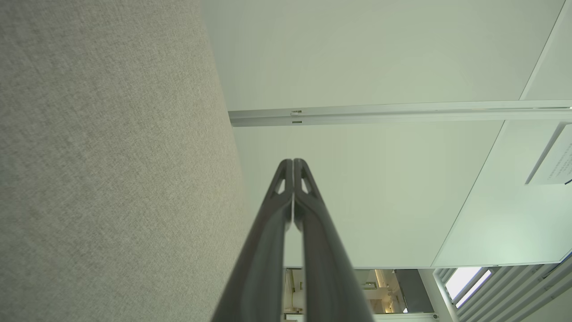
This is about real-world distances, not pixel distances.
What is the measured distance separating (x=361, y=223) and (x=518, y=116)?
74.3 cm

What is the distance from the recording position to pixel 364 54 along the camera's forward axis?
0.633 metres

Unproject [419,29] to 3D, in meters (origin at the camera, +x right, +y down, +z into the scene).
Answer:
(0.366, -0.340, 0.583)

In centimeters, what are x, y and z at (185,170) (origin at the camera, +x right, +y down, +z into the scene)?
(-11.7, 1.9, 25.2)

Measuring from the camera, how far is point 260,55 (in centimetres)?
65.3

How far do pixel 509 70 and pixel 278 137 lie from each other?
29.82 inches

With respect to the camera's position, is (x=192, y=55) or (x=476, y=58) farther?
(x=476, y=58)

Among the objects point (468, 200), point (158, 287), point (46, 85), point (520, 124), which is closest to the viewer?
point (46, 85)

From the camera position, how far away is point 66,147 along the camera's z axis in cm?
12.8

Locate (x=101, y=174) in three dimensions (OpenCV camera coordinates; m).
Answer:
(-0.131, 0.015, 0.151)

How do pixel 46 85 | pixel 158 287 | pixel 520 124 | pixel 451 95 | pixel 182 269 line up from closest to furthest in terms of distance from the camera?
pixel 46 85 < pixel 158 287 < pixel 182 269 < pixel 451 95 < pixel 520 124

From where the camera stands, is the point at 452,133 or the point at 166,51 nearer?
the point at 166,51

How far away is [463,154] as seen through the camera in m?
0.823

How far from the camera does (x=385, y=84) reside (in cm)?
68.0

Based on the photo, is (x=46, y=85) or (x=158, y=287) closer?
(x=46, y=85)

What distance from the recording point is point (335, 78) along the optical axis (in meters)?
0.679

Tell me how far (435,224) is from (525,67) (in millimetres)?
754

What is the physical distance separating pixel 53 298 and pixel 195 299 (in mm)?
179

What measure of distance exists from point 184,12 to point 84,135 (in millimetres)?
198

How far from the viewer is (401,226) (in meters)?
1.083

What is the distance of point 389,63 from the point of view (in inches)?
25.28

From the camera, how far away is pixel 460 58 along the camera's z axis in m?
0.618

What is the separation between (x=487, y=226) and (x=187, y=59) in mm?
1487
